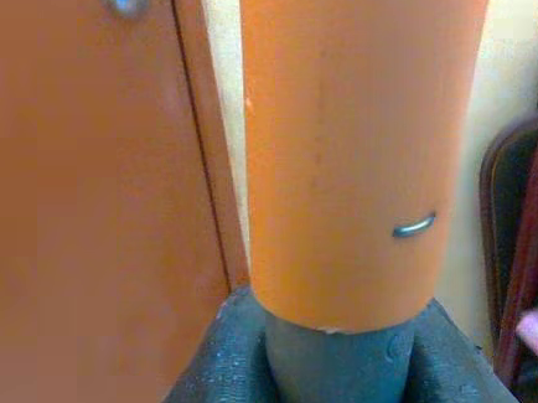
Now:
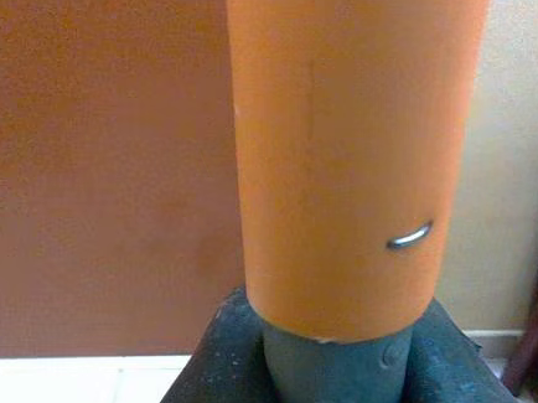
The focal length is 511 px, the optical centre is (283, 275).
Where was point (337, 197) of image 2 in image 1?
moved
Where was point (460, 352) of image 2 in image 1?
on the gripper
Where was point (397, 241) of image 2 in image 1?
moved
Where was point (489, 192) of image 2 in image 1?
hidden
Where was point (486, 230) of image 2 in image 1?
hidden
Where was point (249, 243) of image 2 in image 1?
moved
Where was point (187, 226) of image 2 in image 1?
[144, 352]
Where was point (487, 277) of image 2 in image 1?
hidden
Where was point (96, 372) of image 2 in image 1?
out of view
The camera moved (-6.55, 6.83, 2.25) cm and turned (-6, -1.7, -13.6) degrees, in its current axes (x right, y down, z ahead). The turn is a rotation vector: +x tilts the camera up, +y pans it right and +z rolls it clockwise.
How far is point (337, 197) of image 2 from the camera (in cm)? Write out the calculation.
Same point in image 1: it moved, so can't triangulate
Estimated depth ≈ 5.9 cm
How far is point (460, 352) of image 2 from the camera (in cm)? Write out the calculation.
Same point in image 1: it moves with the camera, so can't triangulate
Estimated depth ≈ 6.9 cm
